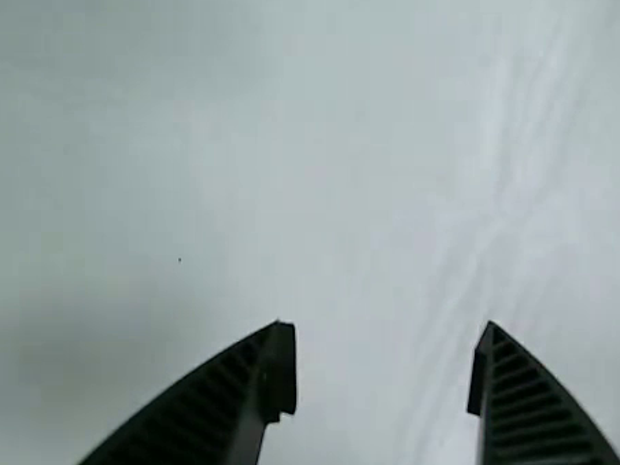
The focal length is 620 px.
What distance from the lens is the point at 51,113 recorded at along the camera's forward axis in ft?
0.774

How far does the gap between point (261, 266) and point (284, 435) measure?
0.071m

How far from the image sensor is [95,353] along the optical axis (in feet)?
0.824

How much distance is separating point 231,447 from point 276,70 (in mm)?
158

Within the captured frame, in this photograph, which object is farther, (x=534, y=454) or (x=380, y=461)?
(x=380, y=461)

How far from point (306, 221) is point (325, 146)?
0.095ft

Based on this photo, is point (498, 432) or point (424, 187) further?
point (424, 187)

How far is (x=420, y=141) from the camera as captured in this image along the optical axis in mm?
223

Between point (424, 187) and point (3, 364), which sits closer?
point (424, 187)

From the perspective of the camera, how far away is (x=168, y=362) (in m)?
0.249

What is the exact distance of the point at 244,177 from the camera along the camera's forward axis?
0.762 ft

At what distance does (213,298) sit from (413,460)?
0.103m

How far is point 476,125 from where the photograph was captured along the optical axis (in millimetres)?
220

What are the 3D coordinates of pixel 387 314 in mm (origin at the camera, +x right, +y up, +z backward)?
(30, -32, -236)

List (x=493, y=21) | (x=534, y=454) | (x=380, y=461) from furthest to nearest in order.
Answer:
(x=380, y=461)
(x=493, y=21)
(x=534, y=454)

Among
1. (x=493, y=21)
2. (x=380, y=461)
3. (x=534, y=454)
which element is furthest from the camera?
(x=380, y=461)

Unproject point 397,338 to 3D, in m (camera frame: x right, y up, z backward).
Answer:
(0.034, -0.041, -0.237)

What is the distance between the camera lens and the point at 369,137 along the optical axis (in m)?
0.225

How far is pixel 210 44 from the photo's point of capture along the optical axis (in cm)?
22.5

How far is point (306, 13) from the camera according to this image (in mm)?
220

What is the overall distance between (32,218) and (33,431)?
9.0cm

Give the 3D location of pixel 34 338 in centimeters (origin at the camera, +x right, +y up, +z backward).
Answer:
(-11.1, -4.3, -25.2)

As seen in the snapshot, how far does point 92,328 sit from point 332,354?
9.6 centimetres
